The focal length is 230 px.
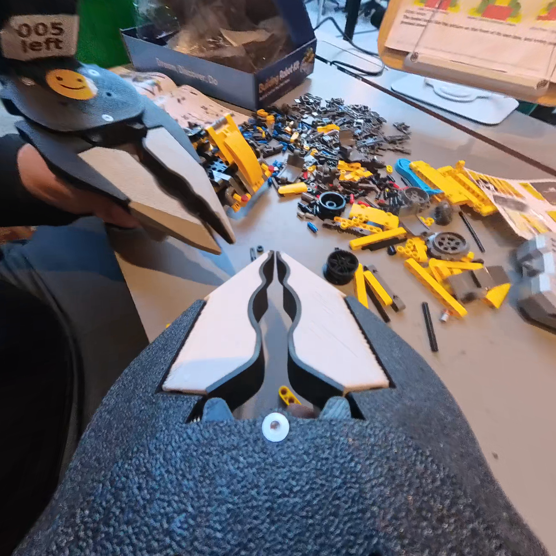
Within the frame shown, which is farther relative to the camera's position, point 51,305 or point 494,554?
point 51,305

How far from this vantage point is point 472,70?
1.213 ft

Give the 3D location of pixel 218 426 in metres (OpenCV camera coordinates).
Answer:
(-0.013, 0.033, 0.052)

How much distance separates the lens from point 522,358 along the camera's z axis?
7.85 inches

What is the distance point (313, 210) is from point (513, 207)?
9.90 inches

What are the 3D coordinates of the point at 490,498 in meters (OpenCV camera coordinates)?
(0.041, 0.042, 0.045)

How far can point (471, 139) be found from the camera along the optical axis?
1.320 feet

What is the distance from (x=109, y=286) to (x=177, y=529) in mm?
354

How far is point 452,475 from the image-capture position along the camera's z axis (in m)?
0.045

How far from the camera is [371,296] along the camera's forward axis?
227 millimetres

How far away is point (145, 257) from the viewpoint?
244 mm

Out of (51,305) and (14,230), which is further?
(14,230)

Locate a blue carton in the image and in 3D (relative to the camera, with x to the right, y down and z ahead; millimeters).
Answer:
(228, 60), at (-84, -372, 399)

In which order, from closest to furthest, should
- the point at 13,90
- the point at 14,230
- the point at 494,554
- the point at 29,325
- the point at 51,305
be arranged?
the point at 494,554 < the point at 13,90 < the point at 29,325 < the point at 51,305 < the point at 14,230

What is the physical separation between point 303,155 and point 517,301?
30.9 cm

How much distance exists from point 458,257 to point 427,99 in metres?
0.438

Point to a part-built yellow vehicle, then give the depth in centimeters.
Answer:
(237,156), 24.3 centimeters

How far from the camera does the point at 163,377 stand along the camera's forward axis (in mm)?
66

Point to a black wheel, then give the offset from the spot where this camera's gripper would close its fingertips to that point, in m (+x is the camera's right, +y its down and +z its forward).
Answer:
(341,267), offset (0.061, 0.004, 0.071)

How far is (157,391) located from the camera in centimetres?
6.2
